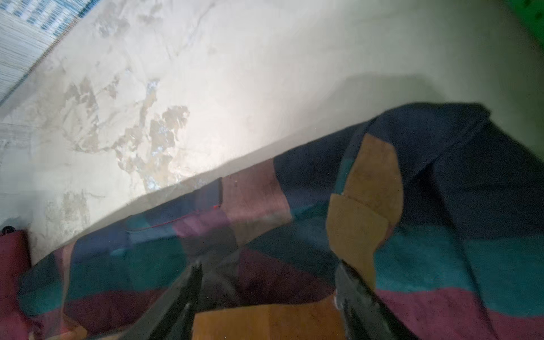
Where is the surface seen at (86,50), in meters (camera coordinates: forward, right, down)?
(0.266, -0.254, -0.153)

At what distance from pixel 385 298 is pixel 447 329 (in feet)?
0.10

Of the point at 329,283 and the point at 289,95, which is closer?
the point at 329,283

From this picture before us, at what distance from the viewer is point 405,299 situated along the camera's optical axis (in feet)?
0.35

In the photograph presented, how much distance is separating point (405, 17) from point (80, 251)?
0.37 m

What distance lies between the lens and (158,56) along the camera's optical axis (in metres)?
0.21

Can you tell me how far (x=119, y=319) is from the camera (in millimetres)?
184

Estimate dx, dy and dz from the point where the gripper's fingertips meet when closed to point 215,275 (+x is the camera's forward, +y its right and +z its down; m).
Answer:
(0.048, -0.039, 0.025)

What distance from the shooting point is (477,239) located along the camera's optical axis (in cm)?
8.1

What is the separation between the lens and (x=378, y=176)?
0.09 meters

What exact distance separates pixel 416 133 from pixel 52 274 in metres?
0.47

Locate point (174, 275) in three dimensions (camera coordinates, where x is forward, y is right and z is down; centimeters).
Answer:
(15.5, -7.7, 8.1)

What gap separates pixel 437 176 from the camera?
8.7 centimetres

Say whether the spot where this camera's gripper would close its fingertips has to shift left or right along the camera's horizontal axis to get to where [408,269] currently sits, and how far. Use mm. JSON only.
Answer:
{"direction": "right", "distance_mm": 76}

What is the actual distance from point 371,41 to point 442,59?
0.137 ft

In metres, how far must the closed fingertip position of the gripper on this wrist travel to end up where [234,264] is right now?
0.05

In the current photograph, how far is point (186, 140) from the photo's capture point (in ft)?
0.63

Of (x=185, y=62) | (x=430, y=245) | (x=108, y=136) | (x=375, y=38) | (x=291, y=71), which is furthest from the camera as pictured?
(x=108, y=136)

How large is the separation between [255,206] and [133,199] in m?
0.17

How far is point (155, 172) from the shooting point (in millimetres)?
211

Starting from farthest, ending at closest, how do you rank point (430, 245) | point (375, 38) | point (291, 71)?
point (291, 71) > point (375, 38) > point (430, 245)

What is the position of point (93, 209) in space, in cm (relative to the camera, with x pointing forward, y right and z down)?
(26.2, -24.0, 5.4)

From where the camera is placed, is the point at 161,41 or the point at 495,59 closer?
the point at 495,59

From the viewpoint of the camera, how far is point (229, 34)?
0.17 metres

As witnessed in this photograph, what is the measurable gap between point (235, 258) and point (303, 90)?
12.8 cm

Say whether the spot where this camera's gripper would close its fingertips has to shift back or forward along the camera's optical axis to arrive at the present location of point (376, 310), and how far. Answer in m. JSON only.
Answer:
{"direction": "back", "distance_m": 0.029}

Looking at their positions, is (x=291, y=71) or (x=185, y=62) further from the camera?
(x=185, y=62)
